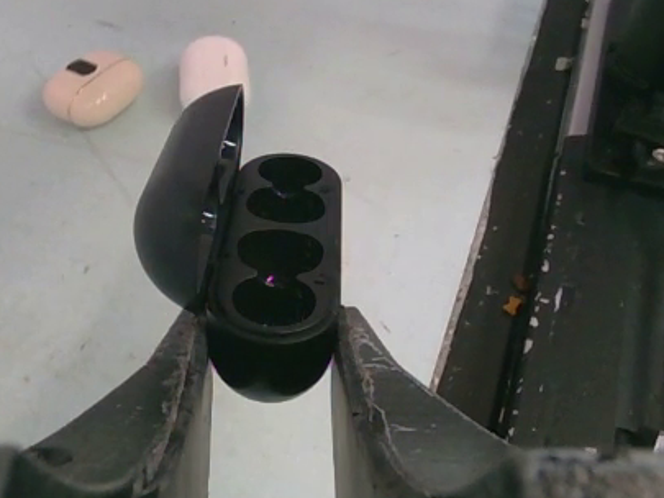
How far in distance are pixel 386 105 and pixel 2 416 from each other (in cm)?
26.2

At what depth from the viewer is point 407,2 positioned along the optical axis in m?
0.487

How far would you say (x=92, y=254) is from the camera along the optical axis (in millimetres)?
334

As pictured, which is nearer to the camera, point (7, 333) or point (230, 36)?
point (7, 333)

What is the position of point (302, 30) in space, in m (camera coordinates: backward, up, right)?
(-0.461, 0.144, -0.020)

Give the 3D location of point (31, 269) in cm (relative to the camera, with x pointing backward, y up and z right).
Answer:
(-32.7, -1.0, -14.3)

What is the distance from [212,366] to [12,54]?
1.273ft

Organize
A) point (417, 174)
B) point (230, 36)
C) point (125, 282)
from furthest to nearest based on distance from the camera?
point (230, 36)
point (417, 174)
point (125, 282)

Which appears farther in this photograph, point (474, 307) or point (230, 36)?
point (230, 36)

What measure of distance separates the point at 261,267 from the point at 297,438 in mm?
160

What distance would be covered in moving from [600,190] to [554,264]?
5.9cm

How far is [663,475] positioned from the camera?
3.5 cm

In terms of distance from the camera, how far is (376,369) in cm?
10.9

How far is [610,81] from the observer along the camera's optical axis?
0.413 meters

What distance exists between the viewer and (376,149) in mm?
390

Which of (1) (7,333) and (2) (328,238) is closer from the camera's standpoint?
(2) (328,238)

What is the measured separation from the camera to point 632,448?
0.281 m

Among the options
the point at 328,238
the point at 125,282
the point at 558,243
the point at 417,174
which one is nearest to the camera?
the point at 328,238

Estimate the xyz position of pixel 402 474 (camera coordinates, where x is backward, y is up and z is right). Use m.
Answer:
(-0.067, -0.021, 0.006)

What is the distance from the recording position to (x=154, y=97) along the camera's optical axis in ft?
1.354

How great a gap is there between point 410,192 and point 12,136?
22.4cm

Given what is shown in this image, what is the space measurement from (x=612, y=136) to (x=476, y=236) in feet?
0.326

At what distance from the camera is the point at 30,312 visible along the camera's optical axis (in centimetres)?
31.2
